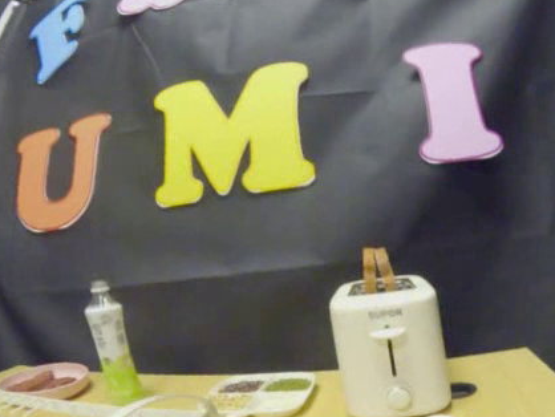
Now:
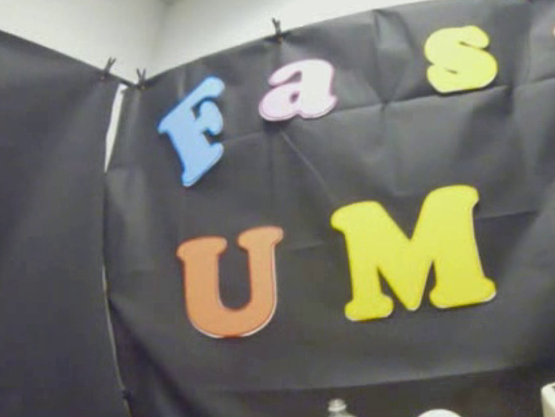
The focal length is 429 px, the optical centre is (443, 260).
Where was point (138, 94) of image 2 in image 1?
[25, 8]
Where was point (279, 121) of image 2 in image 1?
[132, 15]
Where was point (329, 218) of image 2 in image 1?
[153, 99]
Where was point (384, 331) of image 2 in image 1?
[194, 220]
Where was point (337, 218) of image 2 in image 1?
[160, 98]
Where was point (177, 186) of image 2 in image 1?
[32, 85]
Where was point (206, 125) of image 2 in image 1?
[69, 25]
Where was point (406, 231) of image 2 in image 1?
[226, 109]
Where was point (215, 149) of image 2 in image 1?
[71, 46]
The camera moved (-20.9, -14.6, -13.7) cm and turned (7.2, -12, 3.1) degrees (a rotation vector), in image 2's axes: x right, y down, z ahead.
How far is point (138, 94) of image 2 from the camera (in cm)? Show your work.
In image 1: (25, 8)
Lens distortion: too large to triangulate
Depth by eye ≈ 111.6 cm
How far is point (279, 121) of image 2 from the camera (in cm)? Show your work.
In image 1: (132, 15)
Lens distortion: too large to triangulate
Depth by eye ≈ 104.9 cm
